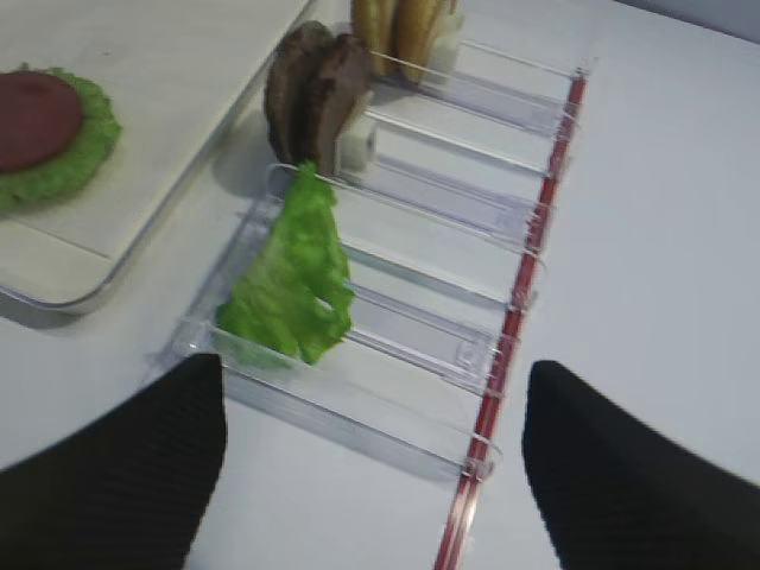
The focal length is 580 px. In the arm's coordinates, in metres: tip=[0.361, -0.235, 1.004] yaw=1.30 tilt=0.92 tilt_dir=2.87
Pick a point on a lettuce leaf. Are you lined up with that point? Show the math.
Lettuce leaf: at (289, 303)
Where the gripper would land if lowered straight down: (377, 521)
Error right in the picture ≈ -0.047 m
Error up in the picture ≈ 0.096 m
Picture right, in the arm's axes = (cos(yaw), sin(yaw)) = (cos(1.30), sin(1.30)) = (0.267, 0.964)
Picture up, in the arm's axes = (-sin(yaw), cos(yaw)) = (-0.964, 0.267)
Move = error right · picture right + error up · picture up = -0.047 · (0.267, 0.964) + 0.096 · (-0.964, 0.267) = (-0.105, -0.020) m
Goal = tip + move = (0.361, -0.235) + (-0.105, -0.020) = (0.256, -0.255) m
Length of the move = √((-0.105)² + (-0.020)²) = 0.107 m
Lined up (within 0.02 m)? 0.107 ≥ 0.02, so no
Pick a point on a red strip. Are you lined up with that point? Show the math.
Red strip: at (466, 499)
Where the gripper would land if lowered straight down: (377, 521)
Error right in the picture ≈ 0.047 m
Error up in the picture ≈ 0.011 m
Picture right, in the arm's axes = (cos(yaw), sin(yaw)) = (cos(1.30), sin(1.30)) = (0.267, 0.964)
Picture up, in the arm's axes = (-sin(yaw), cos(yaw)) = (-0.964, 0.267)
Move = error right · picture right + error up · picture up = 0.047 · (0.267, 0.964) + 0.011 · (-0.964, 0.267) = (0.002, 0.048) m
Goal = tip + move = (0.361, -0.235) + (0.002, 0.048) = (0.363, -0.187) m
Length of the move = √(0.002² + 0.048²) = 0.048 m
Lined up (within 0.02 m)? 0.048 ≥ 0.02, so no
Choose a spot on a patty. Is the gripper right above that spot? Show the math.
Patty: at (40, 107)
Where the gripper would land if lowered straight down: (377, 521)
Error right in the picture ≈ -0.221 m
Error up in the picture ≈ 0.241 m
Picture right, in the arm's axes = (cos(yaw), sin(yaw)) = (cos(1.30), sin(1.30)) = (0.267, 0.964)
Picture up, in the arm's axes = (-sin(yaw), cos(yaw)) = (-0.964, 0.267)
Move = error right · picture right + error up · picture up = -0.221 · (0.267, 0.964) + 0.241 · (-0.964, 0.267) = (-0.291, -0.149) m
Goal = tip + move = (0.361, -0.235) + (-0.291, -0.149) = (0.070, -0.384) m
Length of the move = √((-0.291)² + (-0.149)²) = 0.327 m
Lined up (within 0.02 m)? 0.327 ≥ 0.02, so no
